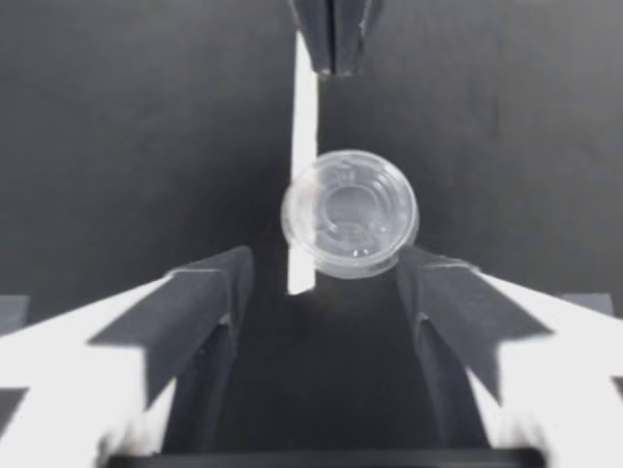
[request] what is distance of the white strip near (x=304, y=108) to the camera
[reply] 9.9 inches.
[request] How far apart are the white strip near (x=304, y=108) and the point at (x=357, y=386) in real space, point to point?
[reply] 4.4 inches.
[request] Estimate the true distance between the point at (x=364, y=368) and the point at (x=288, y=284).
[reply] 1.6 inches.
[request] Please tell me the depth of the point at (x=241, y=413) as seen from the camera.
[reply] 8.0 inches.
[request] Find the distance between the point at (x=288, y=284) and the camera.
[reply] 8.7 inches.
[request] Need depth of the point at (x=19, y=113) from the camera.
[reply] 9.7 inches.
